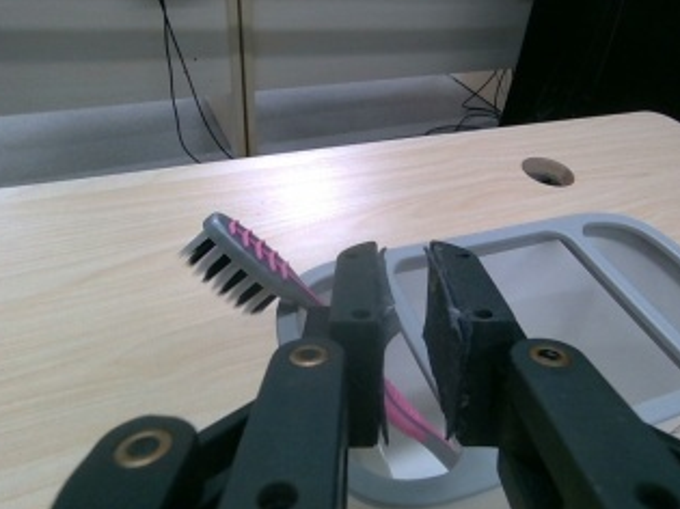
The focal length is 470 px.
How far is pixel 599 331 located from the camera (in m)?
0.184

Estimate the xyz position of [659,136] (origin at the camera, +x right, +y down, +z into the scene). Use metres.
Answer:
(0.357, -0.131, 0.504)

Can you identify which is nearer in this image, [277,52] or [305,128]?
[277,52]

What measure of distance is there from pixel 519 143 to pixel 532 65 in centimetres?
106.9

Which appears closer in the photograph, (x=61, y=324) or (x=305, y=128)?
(x=61, y=324)

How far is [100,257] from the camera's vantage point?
299mm

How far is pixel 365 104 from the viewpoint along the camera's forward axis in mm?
1881

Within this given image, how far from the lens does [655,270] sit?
0.566 feet

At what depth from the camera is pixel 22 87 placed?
3.780 ft

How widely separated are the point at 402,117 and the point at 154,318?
1726 millimetres

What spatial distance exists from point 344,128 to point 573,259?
164.7 centimetres

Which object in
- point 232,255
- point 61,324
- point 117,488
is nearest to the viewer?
point 117,488

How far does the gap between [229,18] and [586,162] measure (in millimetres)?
1097

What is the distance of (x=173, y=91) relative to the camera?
130.6cm

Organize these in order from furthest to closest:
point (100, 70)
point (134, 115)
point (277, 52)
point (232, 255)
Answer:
point (134, 115) → point (277, 52) → point (100, 70) → point (232, 255)

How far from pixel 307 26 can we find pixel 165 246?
1.231m

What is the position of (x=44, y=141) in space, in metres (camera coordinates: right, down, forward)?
(-0.925, -0.355, 1.485)

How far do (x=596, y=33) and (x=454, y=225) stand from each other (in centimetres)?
117.6

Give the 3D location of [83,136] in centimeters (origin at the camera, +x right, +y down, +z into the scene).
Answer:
(-81.8, -37.6, 151.1)

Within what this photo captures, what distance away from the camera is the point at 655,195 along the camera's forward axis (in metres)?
0.412

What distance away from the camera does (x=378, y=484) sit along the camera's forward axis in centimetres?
9.5

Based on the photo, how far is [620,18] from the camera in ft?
3.838

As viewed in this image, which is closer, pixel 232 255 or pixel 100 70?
pixel 232 255
